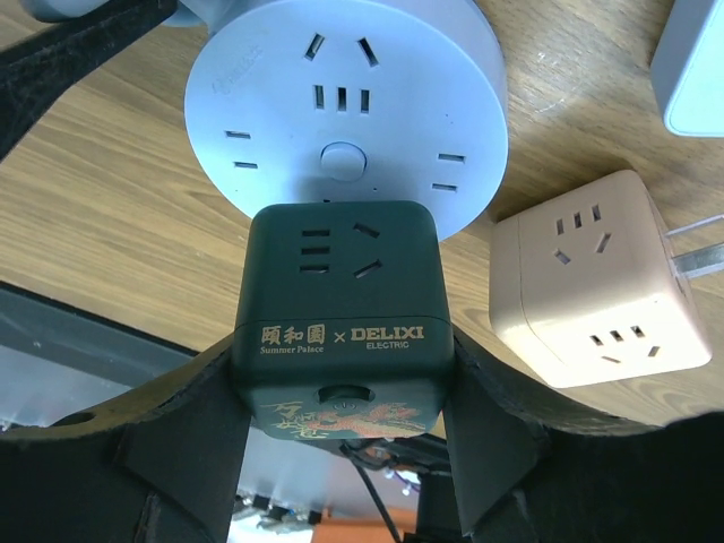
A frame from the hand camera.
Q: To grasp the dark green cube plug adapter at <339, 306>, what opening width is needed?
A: Approximately 5.4cm
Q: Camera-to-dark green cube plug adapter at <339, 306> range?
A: Approximately 11.3cm
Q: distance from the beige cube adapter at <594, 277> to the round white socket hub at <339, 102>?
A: Approximately 9.5cm
